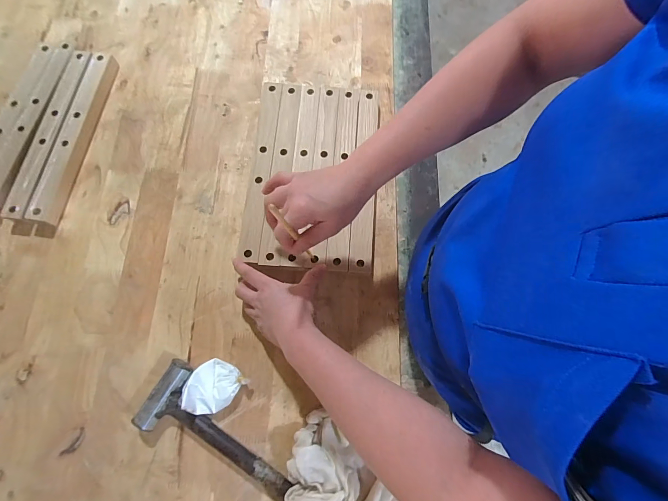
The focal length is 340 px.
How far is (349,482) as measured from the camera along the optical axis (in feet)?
1.244

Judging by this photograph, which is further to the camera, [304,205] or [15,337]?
[15,337]

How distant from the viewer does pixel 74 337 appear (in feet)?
1.550

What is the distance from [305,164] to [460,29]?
5.487 ft

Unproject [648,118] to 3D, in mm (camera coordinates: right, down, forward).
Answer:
(153, -64, 164)

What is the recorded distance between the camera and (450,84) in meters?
0.325

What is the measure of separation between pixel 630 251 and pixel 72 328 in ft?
1.997

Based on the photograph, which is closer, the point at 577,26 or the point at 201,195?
the point at 577,26

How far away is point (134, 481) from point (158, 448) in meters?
0.045

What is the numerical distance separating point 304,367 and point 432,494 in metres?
0.157

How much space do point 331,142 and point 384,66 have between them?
0.666 feet

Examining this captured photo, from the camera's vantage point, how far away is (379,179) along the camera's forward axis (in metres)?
0.359

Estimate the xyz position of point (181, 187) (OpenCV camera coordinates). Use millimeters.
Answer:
(-243, -100, 538)

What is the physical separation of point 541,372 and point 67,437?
55.4 cm

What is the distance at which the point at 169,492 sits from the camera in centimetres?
42.0

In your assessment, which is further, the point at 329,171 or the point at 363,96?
the point at 363,96

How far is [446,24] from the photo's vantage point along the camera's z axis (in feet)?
5.564

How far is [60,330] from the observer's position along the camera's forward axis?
1.560ft

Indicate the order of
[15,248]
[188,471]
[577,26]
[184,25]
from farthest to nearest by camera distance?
[184,25], [15,248], [188,471], [577,26]

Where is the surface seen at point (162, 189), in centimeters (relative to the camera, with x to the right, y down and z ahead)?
(-27.4, -9.7, 53.7)

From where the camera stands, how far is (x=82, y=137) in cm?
53.5

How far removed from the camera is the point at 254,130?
22.33 inches

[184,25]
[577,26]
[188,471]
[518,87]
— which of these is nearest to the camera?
[577,26]
